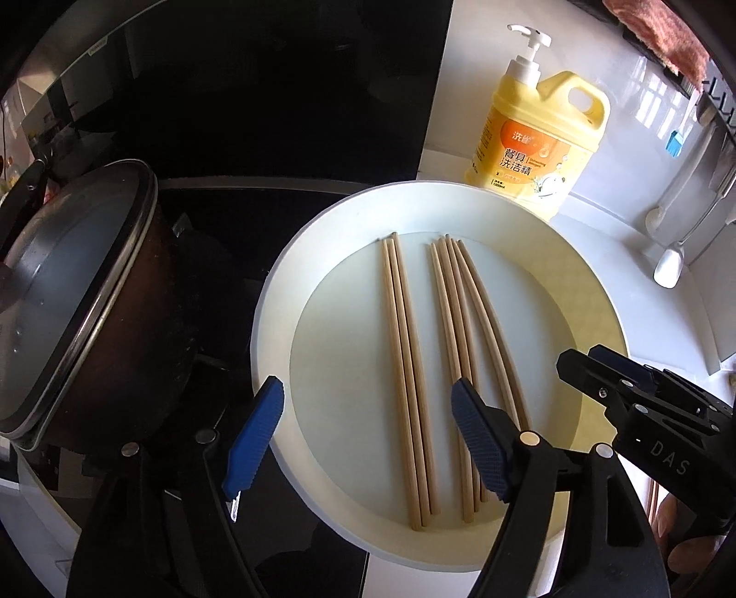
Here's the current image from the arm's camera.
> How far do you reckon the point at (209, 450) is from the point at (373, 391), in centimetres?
Best guess: 13.7 centimetres.
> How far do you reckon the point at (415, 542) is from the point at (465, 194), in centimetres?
Best guess: 27.3 centimetres.
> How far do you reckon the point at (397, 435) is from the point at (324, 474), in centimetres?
Best guess: 5.6 centimetres.
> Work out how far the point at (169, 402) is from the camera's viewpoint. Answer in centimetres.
About 12.7 centimetres.
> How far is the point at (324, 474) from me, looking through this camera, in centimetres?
Roughly 15.7 centimetres.
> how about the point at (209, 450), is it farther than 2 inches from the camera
yes
